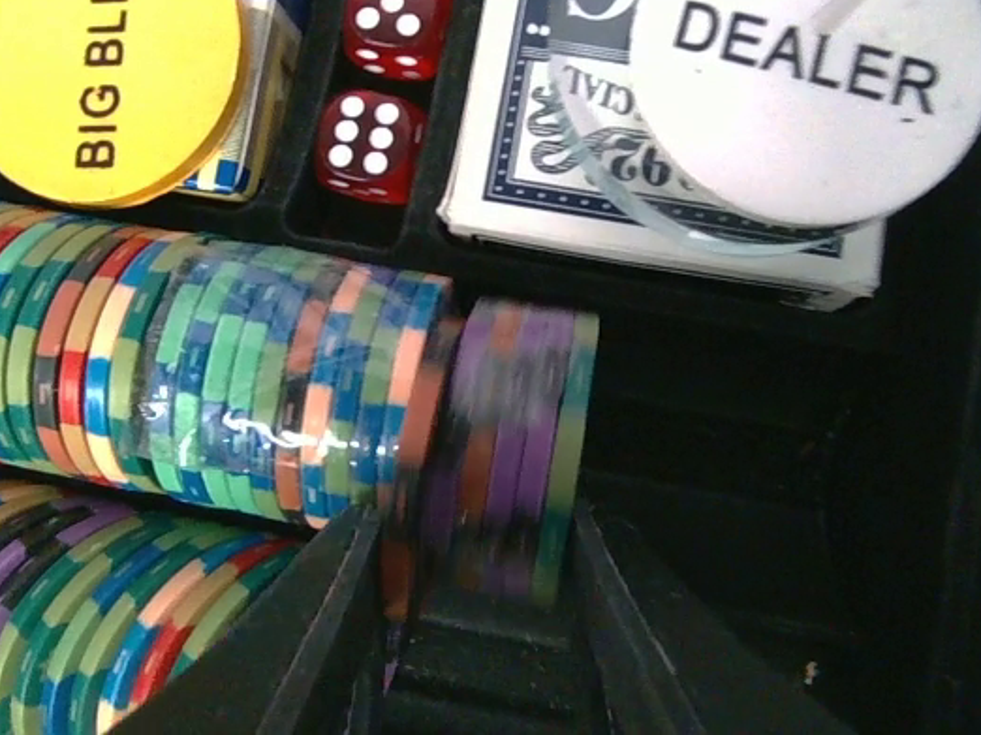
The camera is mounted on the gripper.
**For a straight-on approach to the yellow BIG BLIND button seen at column 102, row 38, what lateral and vertical repositioning does the gripper need first?**
58mm to the left and 58mm up.

**From the wrist camera, does the white DEALER button seen at column 816, row 53 show up left or right of the gripper?**
Should be right.

**How far ahead along the tool axis is the white DEALER button seen at column 816, row 53 from the TCP?**
Roughly 29mm.

**Still short of the yellow BIG BLIND button seen at column 102, row 38 after the jaws advance 30mm straight ahead? Yes or no?**
Yes

